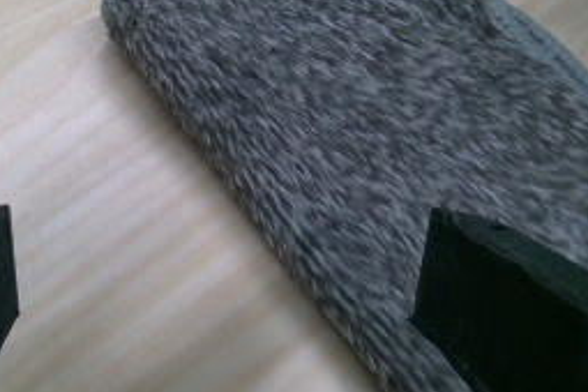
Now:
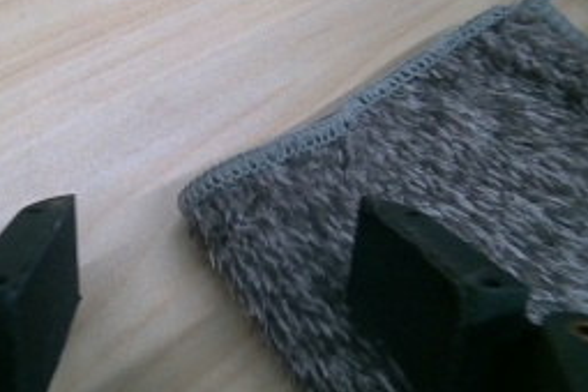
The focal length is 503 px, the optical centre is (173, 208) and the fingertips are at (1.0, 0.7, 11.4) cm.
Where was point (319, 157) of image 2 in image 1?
out of view
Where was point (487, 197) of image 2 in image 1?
[344, 18]
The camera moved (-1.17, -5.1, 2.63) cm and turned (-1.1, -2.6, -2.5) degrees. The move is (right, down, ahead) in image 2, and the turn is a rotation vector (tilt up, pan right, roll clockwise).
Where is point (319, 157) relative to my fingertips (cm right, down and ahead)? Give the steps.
Match in image 1: out of view, so can't triangulate
Depth by eye ≈ 11.2 cm
Right of the camera = (x - centre x) * depth / focal length = (319 - 173) * 11.2 / 503 = 3.3 cm
Down from the camera = (y - centre y) * depth / focal length = (157 - 208) * 11.2 / 503 = -1.1 cm
From the fingertips = (right, down, depth) - fingertips = (3.3, -1.1, 11.2) - (1.0, 0.7, 11.4) = (2.3, -1.8, -0.2) cm
Between the fingers? no
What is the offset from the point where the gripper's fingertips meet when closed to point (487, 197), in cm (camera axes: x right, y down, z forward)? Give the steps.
Match in image 1: (344, 18)
Lens distortion: small
Corrected for the turn = (344, 18) rotated by (1.1, 2.6, 2.5) degrees = (380, 12)
Disparity in y = 12 - 197 = -185 px
Pixels from centre = 12 - 208 = -196 px
Depth = (focal length * move down - pixels from centre * move ahead) / disparity = (503 * (-5.1) - (-196) * 2.63) / (-185) = (-2565.3 - (-515.48)) / (-185) = -2049.82 / (-185) = 11.1 cm
Right of the camera = (x - centre x) * depth / focal length = (487 - 173) * 11.1 / 503 = 6.9 cm
Down from the camera = (y - centre y) * depth / focal length = (197 - 208) * 11.1 / 503 = -0.2 cm
From the fingertips = (right, down, depth) - fingertips = (6.9, -0.2, 11.1) - (1.0, 0.7, 11.4) = (5.9, -0.9, -0.3) cm
Between the fingers? no
